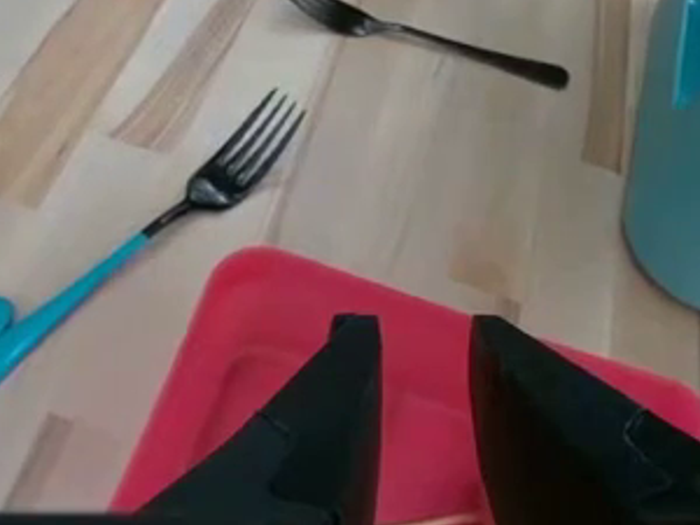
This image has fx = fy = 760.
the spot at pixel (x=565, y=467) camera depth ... 3.0 in.
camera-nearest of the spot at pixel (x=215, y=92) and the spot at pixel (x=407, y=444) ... The spot at pixel (x=407, y=444).
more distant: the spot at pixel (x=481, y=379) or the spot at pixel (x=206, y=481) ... The spot at pixel (x=481, y=379).
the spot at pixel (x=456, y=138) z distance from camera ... 15.7 in.
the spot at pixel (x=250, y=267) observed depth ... 10.6 in.
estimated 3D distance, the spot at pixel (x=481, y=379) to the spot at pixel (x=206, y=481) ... 2.0 in.
